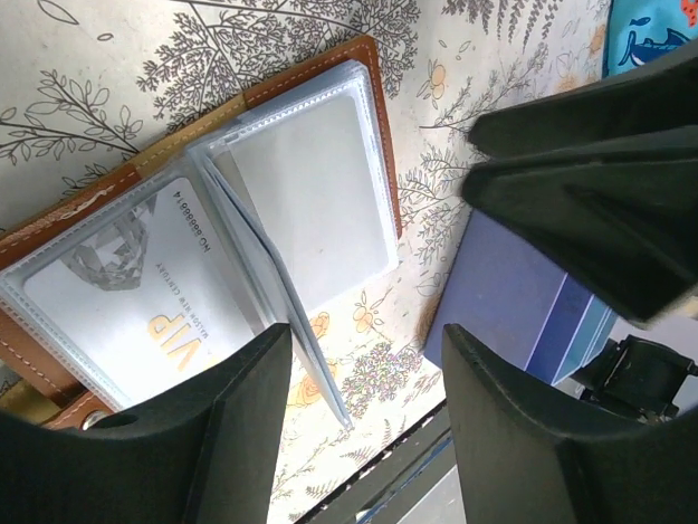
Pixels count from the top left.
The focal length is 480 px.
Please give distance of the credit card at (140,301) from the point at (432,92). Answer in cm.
16.1 cm

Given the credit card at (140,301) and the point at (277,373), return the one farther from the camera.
The credit card at (140,301)

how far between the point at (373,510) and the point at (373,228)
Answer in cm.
28.3 cm

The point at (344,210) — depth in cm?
20.4 cm

